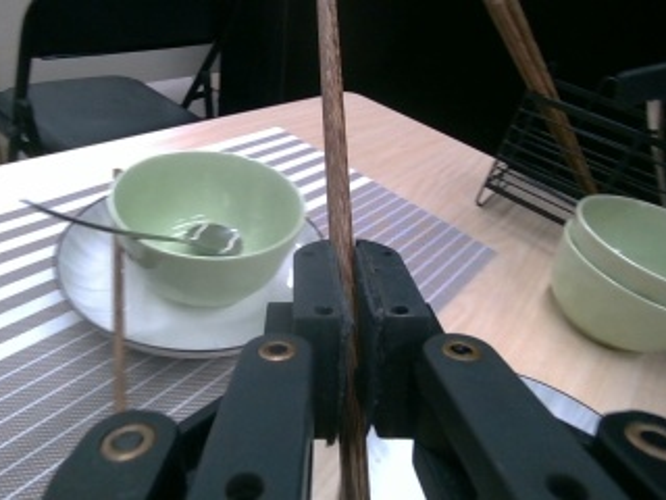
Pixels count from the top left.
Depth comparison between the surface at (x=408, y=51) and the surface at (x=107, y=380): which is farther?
Comparing how far the surface at (x=408, y=51) and the surface at (x=107, y=380) are from the camera, the farther is the surface at (x=408, y=51).
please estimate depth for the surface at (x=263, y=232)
The picture puts the surface at (x=263, y=232) at a depth of 13.1 inches.
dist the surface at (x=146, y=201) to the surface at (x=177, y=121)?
Straight-line distance, the surface at (x=146, y=201) to the surface at (x=177, y=121): 31.5 inches.
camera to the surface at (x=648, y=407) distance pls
The surface at (x=648, y=407) appears at a camera distance of 12.9 inches.
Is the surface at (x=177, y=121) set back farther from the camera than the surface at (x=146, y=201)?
Yep.
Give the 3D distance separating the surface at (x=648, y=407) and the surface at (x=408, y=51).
The surface at (x=408, y=51) lies at a distance from the surface at (x=648, y=407) of about 44.3 inches.
